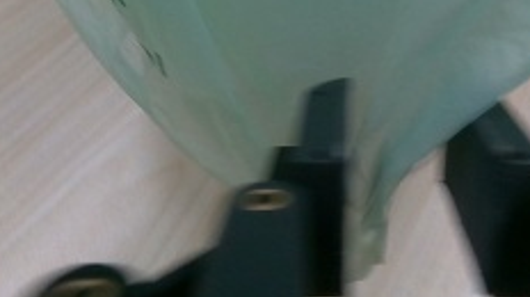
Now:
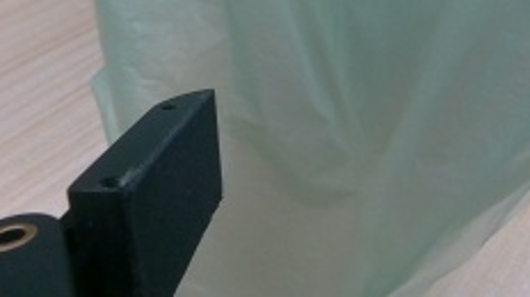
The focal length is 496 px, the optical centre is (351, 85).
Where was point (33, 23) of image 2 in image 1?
out of view
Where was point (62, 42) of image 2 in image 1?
out of view
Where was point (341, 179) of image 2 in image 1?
hidden
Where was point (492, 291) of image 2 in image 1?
[440, 274]
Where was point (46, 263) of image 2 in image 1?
on the gripper
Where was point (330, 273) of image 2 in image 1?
hidden
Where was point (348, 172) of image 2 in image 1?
hidden
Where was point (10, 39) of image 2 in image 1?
out of view
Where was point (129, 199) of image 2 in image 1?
on the gripper
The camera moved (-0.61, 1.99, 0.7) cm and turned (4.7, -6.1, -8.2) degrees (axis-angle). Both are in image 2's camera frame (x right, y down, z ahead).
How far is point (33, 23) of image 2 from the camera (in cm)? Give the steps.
In image 1: out of view, so can't triangulate
Estimated depth ≈ 20.3 cm
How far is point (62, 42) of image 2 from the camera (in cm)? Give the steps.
In image 1: out of view, so can't triangulate
Estimated depth ≈ 20.0 cm
